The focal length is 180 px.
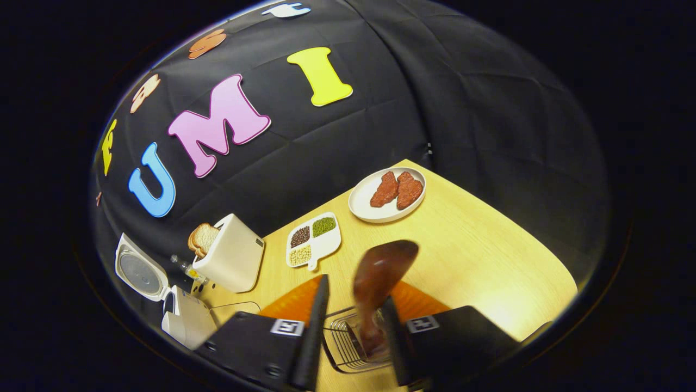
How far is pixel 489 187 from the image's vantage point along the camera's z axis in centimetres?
59.7

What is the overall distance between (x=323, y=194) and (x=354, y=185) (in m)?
0.127

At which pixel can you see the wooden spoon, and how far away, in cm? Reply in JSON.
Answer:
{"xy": [380, 272], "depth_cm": 8.2}

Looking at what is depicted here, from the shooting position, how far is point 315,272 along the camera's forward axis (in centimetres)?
33.1

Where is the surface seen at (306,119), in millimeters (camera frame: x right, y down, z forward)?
(-144, -312, 522)

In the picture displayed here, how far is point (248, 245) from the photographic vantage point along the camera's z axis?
42.2cm

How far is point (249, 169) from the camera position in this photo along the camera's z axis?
52.5 centimetres

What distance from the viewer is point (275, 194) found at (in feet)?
1.958

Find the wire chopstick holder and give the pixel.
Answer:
[343, 348]

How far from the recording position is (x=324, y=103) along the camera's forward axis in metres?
0.516

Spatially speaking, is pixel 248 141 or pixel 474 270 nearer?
pixel 474 270

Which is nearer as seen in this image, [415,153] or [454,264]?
[454,264]

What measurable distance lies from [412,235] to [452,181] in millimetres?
642

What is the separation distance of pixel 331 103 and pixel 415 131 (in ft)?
1.295

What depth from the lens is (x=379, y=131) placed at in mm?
628

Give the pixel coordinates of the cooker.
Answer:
(185, 320)

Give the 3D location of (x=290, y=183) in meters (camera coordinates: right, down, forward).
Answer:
(-0.209, -0.068, 0.601)

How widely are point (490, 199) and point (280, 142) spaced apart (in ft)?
3.055

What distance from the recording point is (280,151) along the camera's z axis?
0.540 meters

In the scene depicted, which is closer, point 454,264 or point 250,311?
point 454,264
